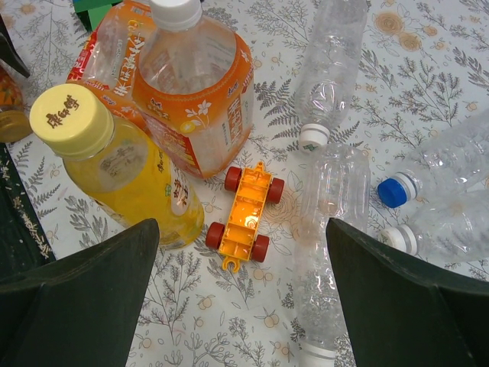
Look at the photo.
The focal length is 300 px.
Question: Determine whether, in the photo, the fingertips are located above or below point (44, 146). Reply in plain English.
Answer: The fingertips appear below point (44, 146) in the photo.

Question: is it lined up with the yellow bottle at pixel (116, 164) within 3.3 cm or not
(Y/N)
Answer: N

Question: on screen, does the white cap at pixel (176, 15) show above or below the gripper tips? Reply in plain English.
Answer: In the photo, the white cap at pixel (176, 15) is above the gripper tips.

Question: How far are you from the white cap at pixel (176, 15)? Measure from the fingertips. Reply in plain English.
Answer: Distance from the fingertips to the white cap at pixel (176, 15): 12.6 cm.

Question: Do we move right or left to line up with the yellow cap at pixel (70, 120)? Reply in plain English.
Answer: To reach the yellow cap at pixel (70, 120), the hand has to go left.

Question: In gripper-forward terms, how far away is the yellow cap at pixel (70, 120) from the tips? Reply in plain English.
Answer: The axial distance from the jaws to the yellow cap at pixel (70, 120) is 2.0 cm.

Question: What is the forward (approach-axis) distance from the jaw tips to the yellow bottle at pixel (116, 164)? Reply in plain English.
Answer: The gripper's remaining advance to be level with the yellow bottle at pixel (116, 164) is 2.3 cm.

